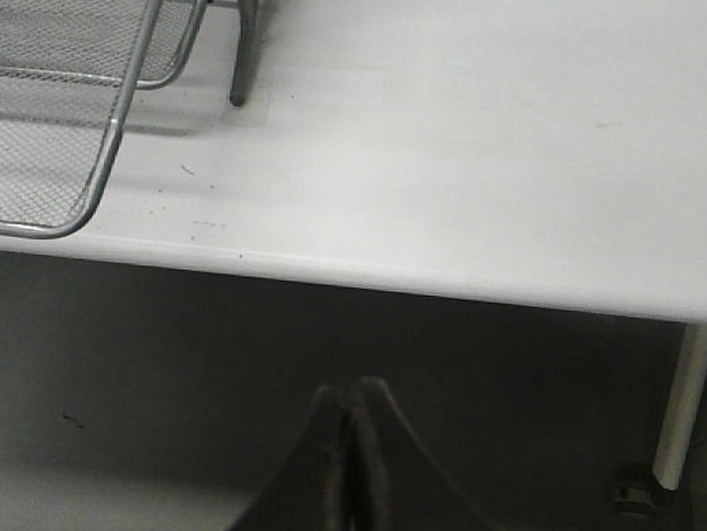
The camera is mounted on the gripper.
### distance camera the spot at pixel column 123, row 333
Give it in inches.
The depth is 45.2 inches.

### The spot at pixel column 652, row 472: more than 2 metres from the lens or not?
No.

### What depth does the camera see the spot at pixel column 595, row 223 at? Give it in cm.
It's 41.5 centimetres away.

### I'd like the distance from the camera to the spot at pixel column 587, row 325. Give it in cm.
It's roughly 105.2 centimetres from the lens.

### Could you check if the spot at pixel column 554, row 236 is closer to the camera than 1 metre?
Yes.

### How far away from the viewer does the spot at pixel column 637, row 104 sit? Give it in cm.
That's 45.3 centimetres.

